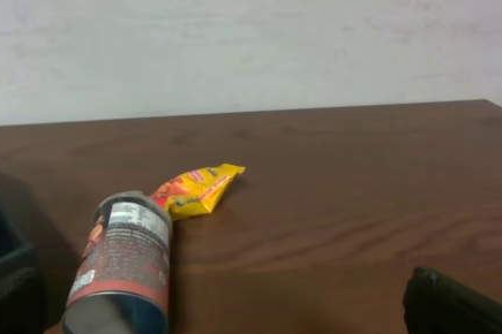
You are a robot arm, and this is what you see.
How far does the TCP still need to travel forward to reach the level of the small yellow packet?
About 25.5 cm

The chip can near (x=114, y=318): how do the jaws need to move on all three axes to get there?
Left: 6.6 cm / down: 11.5 cm / forward: 9.7 cm

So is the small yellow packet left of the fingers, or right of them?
Left

